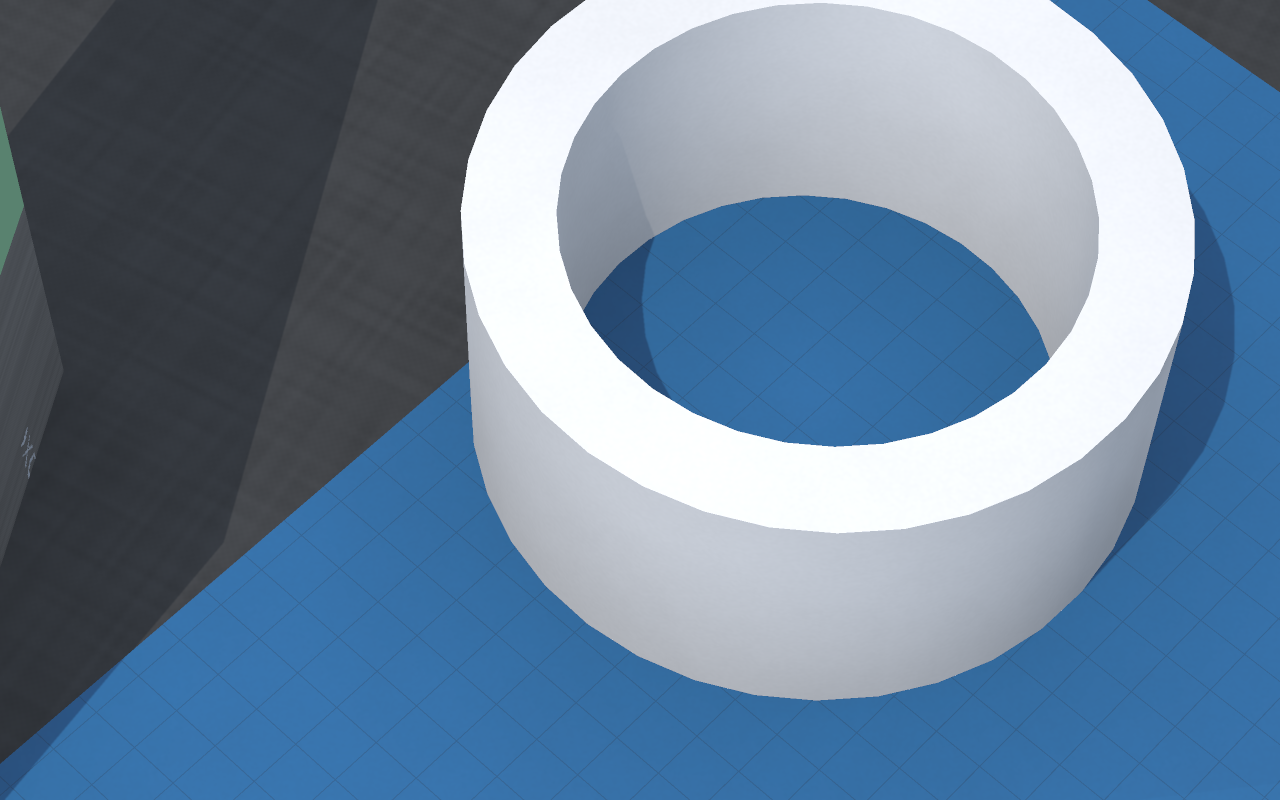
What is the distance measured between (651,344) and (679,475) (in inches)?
2.80

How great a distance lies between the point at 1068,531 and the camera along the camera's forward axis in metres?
0.472

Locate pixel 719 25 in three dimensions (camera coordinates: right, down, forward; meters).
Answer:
(0.012, -0.055, 0.494)

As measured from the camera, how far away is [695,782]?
1.575ft

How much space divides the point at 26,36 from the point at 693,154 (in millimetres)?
115

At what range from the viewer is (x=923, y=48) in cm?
49.8

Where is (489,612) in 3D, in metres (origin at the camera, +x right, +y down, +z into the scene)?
(-0.022, 0.031, 0.494)

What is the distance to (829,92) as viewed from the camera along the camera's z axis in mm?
512

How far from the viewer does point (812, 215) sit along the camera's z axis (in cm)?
53.3

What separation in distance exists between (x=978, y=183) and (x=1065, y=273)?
0.076 ft

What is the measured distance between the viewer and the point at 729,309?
0.523 meters

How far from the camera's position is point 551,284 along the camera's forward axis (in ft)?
1.533

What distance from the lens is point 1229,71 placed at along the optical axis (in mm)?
549

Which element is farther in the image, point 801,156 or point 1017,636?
point 801,156

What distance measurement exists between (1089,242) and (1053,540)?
0.044 m

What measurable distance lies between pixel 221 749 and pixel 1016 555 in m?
0.116

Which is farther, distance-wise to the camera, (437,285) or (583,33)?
(437,285)

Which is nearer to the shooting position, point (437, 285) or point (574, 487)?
point (574, 487)

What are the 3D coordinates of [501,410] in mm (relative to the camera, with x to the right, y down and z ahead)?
(-19, 1, 473)

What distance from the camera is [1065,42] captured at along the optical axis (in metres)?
0.491

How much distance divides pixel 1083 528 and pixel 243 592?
122mm
